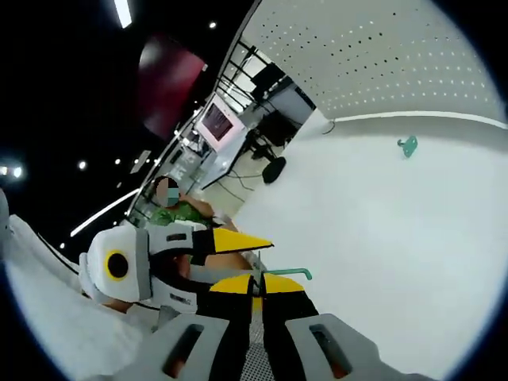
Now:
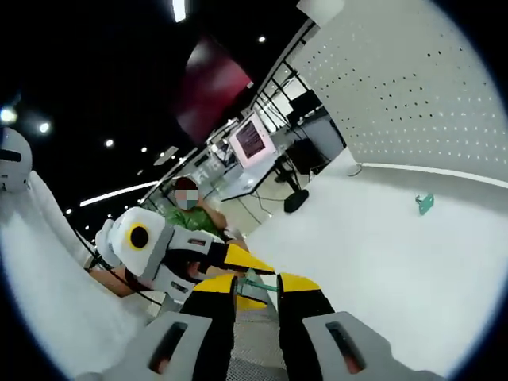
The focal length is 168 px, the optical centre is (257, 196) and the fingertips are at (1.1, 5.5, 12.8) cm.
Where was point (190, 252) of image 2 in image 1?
[175, 250]
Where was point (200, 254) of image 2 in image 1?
[186, 249]
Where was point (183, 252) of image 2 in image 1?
[167, 252]
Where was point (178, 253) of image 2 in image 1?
[162, 256]
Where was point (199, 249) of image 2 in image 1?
[183, 244]
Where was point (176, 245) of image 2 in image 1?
[157, 248]
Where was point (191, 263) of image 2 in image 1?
[180, 259]
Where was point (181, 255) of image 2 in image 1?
[167, 257]
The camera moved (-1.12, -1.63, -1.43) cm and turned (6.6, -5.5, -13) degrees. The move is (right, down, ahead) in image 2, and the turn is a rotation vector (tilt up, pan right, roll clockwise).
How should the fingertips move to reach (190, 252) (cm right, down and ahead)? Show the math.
Match in image 1: (175, 250)
Lens distortion: too large to triangulate
Estimated depth: about 17.1 cm
Right of the camera: about -7.4 cm
Down from the camera: about 6.4 cm
From the fingertips = (right, down, depth) - fingertips = (-7.4, 6.4, 17.1) - (1.1, 5.5, 12.8) = (-8.5, 0.9, 4.3) cm
Would closing now pinch that exact spot? no
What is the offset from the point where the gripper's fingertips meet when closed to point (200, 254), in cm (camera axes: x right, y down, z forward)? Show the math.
Match in image 1: (186, 249)
Lens distortion: too large to triangulate
Estimated depth: about 16.4 cm
Right of the camera: about -6.0 cm
Down from the camera: about 6.2 cm
From the fingertips = (right, down, depth) - fingertips = (-6.0, 6.2, 16.4) - (1.1, 5.5, 12.8) = (-7.1, 0.7, 3.6) cm
Would closing now pinch that exact spot? no
